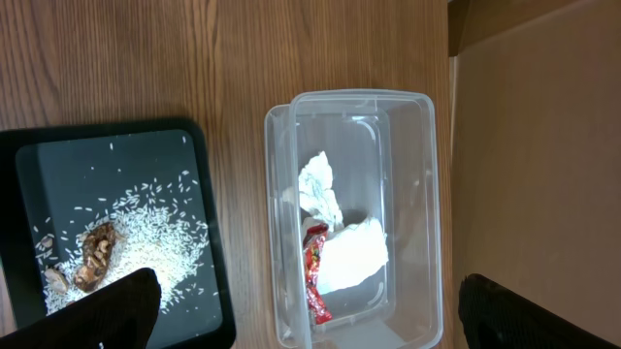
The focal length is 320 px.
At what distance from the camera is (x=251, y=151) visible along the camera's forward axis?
15.76 inches

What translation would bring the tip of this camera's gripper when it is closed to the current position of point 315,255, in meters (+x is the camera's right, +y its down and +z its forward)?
(0.005, 0.062, 0.284)

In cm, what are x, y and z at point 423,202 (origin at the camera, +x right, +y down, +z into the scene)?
(14.5, 3.4, 41.0)

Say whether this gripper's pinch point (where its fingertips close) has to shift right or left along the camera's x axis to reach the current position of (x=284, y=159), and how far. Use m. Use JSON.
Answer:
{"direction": "left", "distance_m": 0.032}

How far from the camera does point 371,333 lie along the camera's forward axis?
0.438 m

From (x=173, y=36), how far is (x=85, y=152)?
16.0 cm

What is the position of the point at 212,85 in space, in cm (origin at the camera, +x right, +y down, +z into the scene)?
(-12.0, -10.8, 37.9)

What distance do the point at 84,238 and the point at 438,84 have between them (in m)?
0.539

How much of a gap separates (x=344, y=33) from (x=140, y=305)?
0.446 m

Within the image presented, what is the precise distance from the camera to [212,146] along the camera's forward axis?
1.248 ft

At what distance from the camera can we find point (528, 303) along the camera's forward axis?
7.3 cm

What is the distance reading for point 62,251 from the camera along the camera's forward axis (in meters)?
0.321

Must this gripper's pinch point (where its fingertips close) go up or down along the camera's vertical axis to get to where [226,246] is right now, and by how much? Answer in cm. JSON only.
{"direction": "down", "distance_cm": 5.5}

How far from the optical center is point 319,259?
1.266 feet

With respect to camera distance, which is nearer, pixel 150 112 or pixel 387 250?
pixel 150 112

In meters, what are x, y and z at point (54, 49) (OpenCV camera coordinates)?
(-0.261, -0.128, 0.316)

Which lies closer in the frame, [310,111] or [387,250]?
[310,111]

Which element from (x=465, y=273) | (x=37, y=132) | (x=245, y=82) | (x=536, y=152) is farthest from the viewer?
(x=465, y=273)

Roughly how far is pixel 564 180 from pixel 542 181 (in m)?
0.027

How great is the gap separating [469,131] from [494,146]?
0.204 feet

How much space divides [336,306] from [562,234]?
1.038 feet

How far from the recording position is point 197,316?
37.8 cm

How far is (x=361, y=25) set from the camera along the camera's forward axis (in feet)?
1.513

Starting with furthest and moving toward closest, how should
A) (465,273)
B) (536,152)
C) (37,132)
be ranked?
(465,273) > (536,152) > (37,132)

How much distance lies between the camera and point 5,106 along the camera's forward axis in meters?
0.302

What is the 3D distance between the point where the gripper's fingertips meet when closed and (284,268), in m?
0.328

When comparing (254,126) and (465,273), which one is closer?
(254,126)
